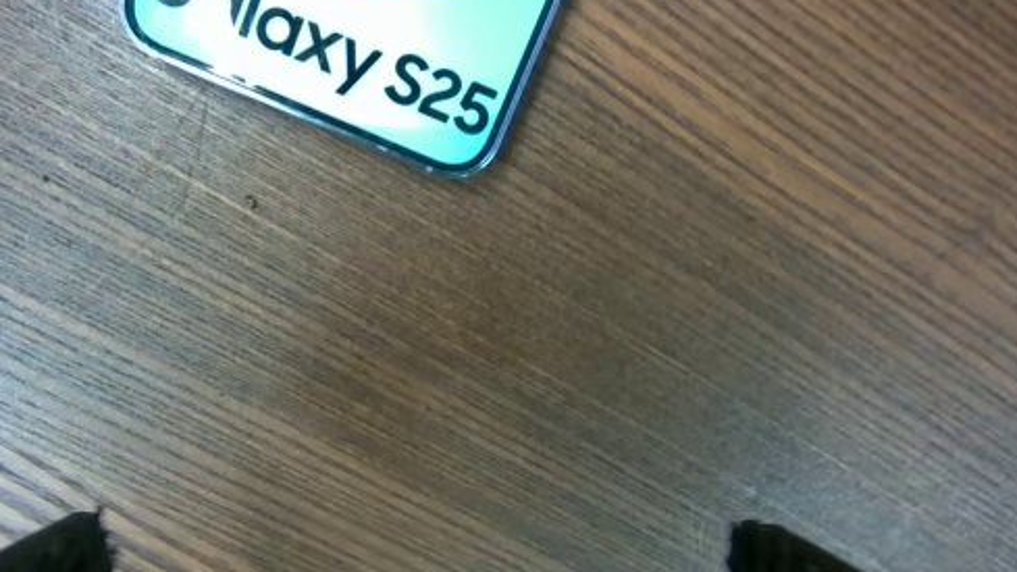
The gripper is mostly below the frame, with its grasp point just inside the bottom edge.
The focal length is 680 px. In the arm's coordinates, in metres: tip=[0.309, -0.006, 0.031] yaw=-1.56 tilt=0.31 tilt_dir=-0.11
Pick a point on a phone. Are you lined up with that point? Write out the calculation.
Phone: pixel (379, 34)
Spot straight below the gripper: (420, 448)
Offset right in the image ≈ -0.008 m
Offset up in the image ≈ 0.079 m
Image right, in the arm's axes = (cos(yaw), sin(yaw)) = (cos(-1.56), sin(-1.56)) = (0.011, -1.000)
Image up, in the arm's axes = (-sin(yaw), cos(yaw)) = (1.000, 0.011)
Move = offset right × image right + offset up × image up = -0.008 × (0.011, -1.000) + 0.079 × (1.000, 0.011) = (0.079, 0.009) m
Goal = tip + move = (0.309, -0.006) + (0.079, 0.009) = (0.388, 0.003) m
Distance to move = √(0.079² + 0.009²) = 0.080 m
Lined up (within 0.02 m)? 0.080 ≥ 0.02, so no
